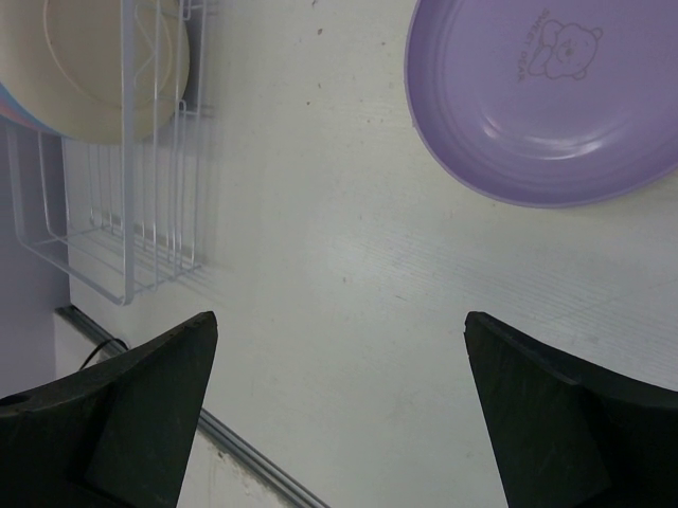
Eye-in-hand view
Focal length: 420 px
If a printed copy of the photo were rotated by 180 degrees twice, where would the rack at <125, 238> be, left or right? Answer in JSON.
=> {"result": "left"}
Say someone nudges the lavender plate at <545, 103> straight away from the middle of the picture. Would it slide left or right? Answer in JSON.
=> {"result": "right"}
